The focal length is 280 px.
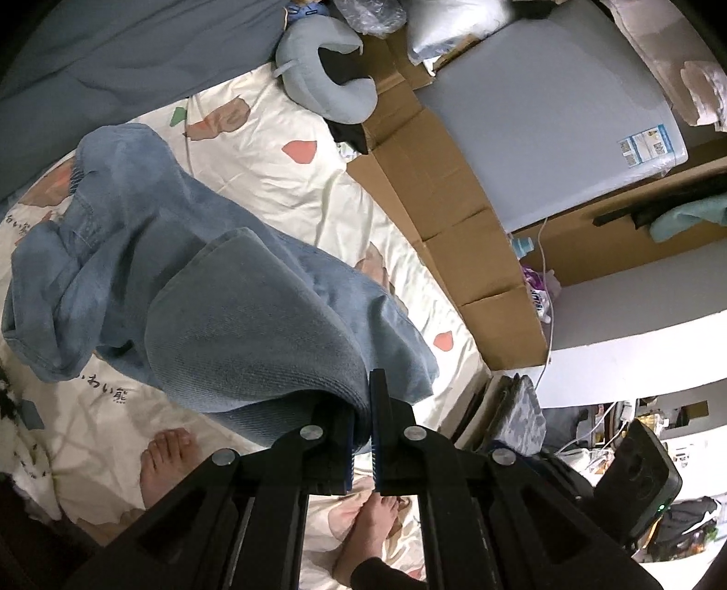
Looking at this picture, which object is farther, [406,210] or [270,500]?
[406,210]

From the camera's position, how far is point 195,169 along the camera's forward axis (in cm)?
39.8

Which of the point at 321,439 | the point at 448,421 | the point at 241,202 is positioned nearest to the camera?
the point at 321,439

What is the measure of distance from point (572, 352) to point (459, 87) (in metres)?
0.729

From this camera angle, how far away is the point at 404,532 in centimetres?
45.9

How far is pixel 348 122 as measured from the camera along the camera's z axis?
0.571m

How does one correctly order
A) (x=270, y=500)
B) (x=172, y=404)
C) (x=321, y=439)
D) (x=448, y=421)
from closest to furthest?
1. (x=270, y=500)
2. (x=321, y=439)
3. (x=172, y=404)
4. (x=448, y=421)

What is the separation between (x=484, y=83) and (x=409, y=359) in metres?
0.650

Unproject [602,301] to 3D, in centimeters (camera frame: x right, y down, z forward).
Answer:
(70.8, 1.4, 61.6)

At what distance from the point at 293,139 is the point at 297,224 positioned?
0.590ft

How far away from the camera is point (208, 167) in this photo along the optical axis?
1.352ft

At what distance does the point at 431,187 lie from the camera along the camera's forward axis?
26.77 inches

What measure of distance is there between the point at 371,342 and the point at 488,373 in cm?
43.8

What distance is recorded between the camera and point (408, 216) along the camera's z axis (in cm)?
75.6

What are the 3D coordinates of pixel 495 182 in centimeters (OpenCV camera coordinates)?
(32.0, -27.7, 59.9)

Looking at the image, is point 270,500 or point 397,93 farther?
point 397,93

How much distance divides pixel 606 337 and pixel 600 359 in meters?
0.071

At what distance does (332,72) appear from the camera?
18.65 inches

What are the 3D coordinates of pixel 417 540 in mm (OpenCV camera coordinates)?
(127, 576, 470)

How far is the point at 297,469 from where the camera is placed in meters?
0.060

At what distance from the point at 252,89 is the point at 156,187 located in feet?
0.953

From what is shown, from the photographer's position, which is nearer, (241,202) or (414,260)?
(241,202)

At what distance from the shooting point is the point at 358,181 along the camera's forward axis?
0.672 m
